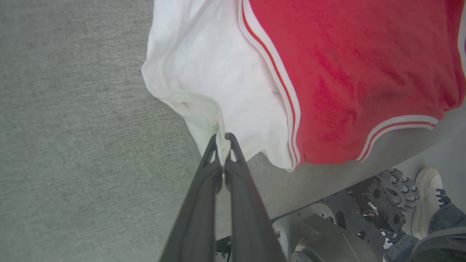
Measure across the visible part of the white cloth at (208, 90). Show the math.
True span ~ 8.0 cm
Opposite edges: (172, 107), (266, 64)
Span in the image = sqrt((266 - 172)**2 + (107 - 64)**2) = 103 px
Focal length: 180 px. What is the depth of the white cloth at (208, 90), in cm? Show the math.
Distance = focal length * true span / span in the image = 180 * 8.0 / 103 = 14.0 cm
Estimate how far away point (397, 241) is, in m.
0.541
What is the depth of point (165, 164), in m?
0.128
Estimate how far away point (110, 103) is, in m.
0.116
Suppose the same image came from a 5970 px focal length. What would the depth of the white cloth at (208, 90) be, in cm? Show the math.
Distance = focal length * true span / span in the image = 5970 * 8.0 / 103 = 463.7 cm
